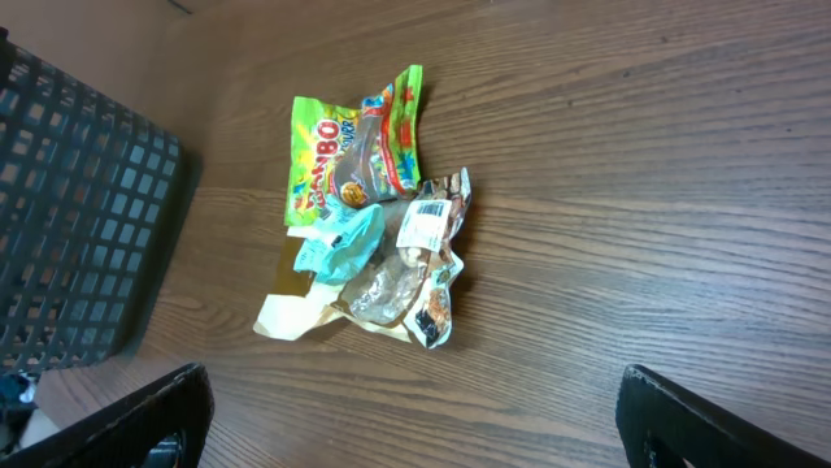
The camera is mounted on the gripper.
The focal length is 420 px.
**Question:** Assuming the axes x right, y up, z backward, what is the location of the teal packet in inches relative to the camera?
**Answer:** (-2.3, -0.7, -12.4)

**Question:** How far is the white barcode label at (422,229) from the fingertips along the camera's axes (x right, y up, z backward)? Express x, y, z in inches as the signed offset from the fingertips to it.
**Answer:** (0.4, 1.4, -10.2)

